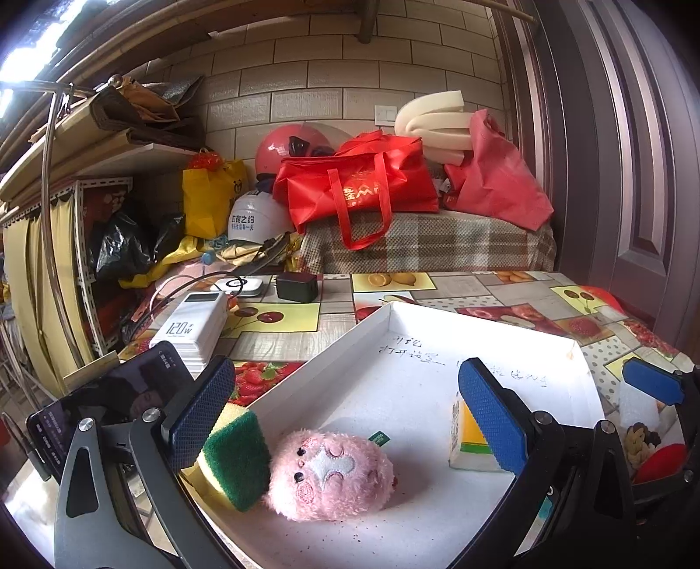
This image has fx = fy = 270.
Measured from the camera, the green-and-yellow sponge at pixel column 234, row 460 is 10.9 cm away.
Looking at the white tray at pixel column 437, row 394 and the surface at column 379, row 141, the one further back is the surface at column 379, row 141.
The distance separating the green-and-yellow sponge at pixel column 234, row 460 and the white tray at pixel column 437, row 394 is roughly 18.7 cm.
Measured from the camera, the surface at column 292, row 105 is 83.0 cm away.
The depth offset of the pink plush toy at pixel column 330, row 477 relative to the surface at column 154, row 419 is 5.3 cm.
The straight-line distance between the pink plush toy at pixel column 330, row 477 and the surface at column 295, row 469 is 1.9 cm.
The range from the camera to the surface at column 122, row 262 is 62.3 cm.
The image puts the surface at column 295, row 469 at a depth of 11.8 cm.
